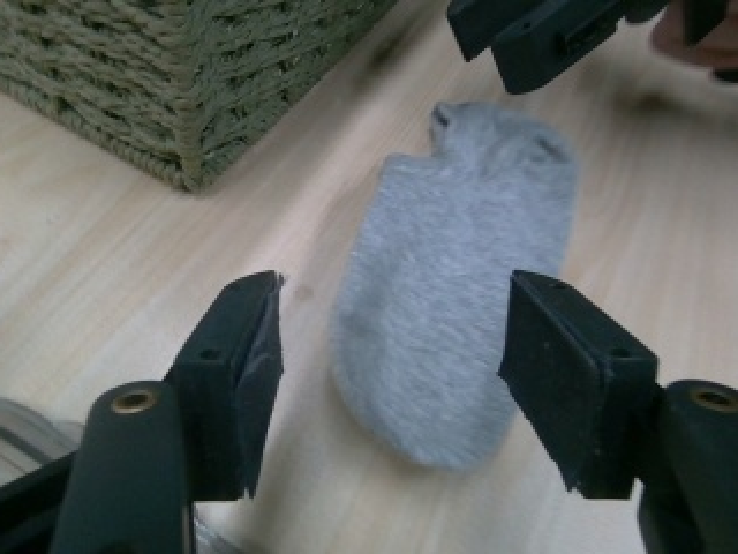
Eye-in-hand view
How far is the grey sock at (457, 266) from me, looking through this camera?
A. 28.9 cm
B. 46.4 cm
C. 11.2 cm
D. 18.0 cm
D. 18.0 cm

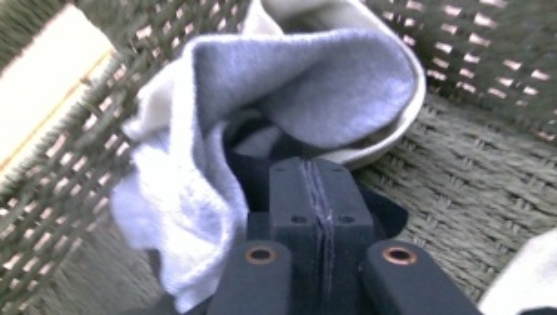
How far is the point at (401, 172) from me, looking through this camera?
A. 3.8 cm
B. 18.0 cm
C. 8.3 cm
B. 18.0 cm

